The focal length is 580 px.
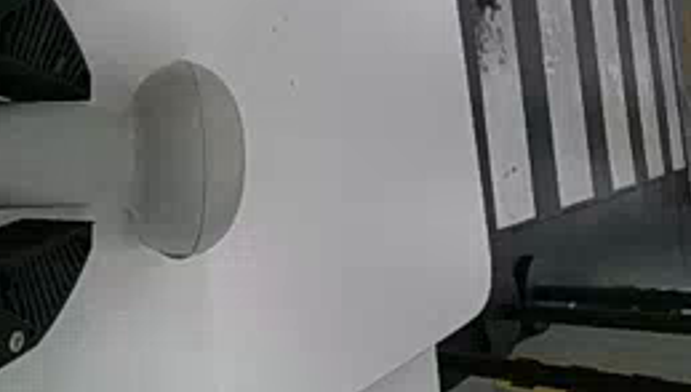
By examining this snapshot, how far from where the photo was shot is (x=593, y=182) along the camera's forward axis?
336.5cm

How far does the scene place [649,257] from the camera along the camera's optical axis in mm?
4272

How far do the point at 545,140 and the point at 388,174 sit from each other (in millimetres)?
2621

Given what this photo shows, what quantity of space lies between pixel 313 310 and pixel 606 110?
3.779 meters

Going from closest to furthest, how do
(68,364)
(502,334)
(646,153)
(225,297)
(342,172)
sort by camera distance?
(68,364) < (225,297) < (342,172) < (502,334) < (646,153)

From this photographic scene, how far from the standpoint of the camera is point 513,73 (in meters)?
2.577

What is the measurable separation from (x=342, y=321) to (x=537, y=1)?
2.890 m

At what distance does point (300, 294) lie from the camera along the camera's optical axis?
1.023ft

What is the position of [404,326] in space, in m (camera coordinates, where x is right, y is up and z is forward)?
(0.037, -0.085, 0.391)

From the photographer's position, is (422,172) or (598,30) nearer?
(422,172)

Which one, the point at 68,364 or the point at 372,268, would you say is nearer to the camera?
the point at 68,364

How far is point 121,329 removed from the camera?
8.93 inches

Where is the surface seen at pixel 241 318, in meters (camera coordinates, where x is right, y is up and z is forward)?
(-0.051, -0.059, 0.278)

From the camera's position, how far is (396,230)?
0.389 m

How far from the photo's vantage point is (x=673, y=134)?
17.382ft

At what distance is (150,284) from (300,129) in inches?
4.80

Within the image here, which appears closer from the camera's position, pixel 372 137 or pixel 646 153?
pixel 372 137

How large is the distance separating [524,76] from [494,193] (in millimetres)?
653

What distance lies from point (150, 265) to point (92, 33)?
99 millimetres

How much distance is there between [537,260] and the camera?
2.620m

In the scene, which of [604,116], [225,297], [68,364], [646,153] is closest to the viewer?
[68,364]

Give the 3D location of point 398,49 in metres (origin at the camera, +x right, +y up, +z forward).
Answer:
(0.036, 0.102, 0.403)

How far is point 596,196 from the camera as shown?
3409 mm
